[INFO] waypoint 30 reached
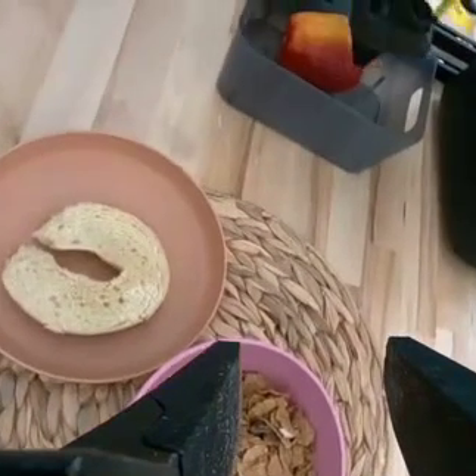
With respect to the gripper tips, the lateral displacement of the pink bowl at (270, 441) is 1.3 cm to the left.
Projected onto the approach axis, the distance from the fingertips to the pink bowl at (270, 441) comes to 16.4 cm.
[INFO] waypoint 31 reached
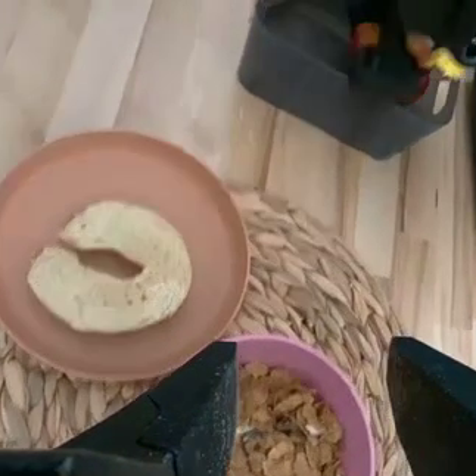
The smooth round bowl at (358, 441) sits 23.6 cm from the gripper's fingertips.
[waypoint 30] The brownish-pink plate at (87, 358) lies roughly 26.8 cm from the fingertips.
